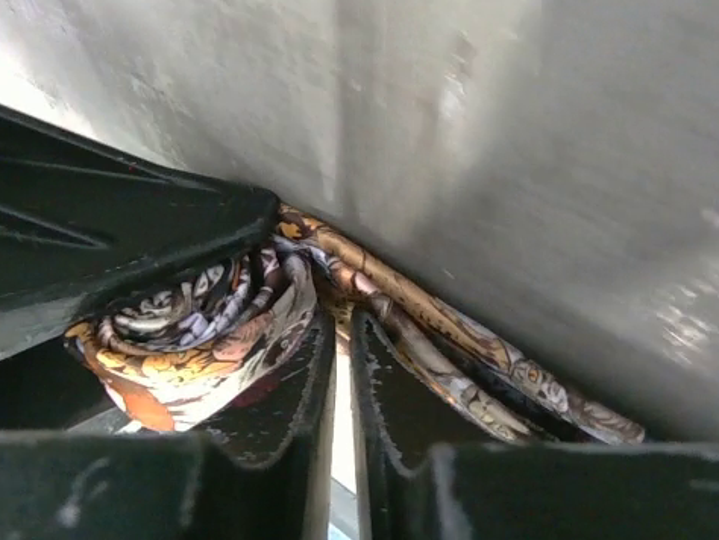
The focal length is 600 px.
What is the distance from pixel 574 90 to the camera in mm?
70

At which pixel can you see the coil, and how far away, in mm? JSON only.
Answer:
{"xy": [196, 328], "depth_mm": 127}

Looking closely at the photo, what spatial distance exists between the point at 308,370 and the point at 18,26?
13.2 cm

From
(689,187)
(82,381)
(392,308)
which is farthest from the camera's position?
(82,381)

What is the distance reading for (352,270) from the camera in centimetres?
12.7

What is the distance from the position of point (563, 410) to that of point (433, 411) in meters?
0.036

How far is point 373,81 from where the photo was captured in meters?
0.090

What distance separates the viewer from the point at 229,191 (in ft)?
0.440

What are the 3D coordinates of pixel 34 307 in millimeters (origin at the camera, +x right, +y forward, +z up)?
(-62, 113, -7)

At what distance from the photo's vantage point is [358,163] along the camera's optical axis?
108mm

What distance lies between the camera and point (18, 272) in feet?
0.384

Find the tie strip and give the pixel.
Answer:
(481,358)

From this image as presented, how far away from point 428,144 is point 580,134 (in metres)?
0.025

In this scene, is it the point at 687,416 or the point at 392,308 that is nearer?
the point at 687,416

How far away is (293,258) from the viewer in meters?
0.133

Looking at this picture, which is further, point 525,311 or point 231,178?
point 231,178

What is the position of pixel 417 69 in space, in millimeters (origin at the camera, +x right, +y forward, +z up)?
(8, 83, 29)

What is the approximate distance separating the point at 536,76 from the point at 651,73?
0.045ft

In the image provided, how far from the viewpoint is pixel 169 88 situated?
13.2 centimetres
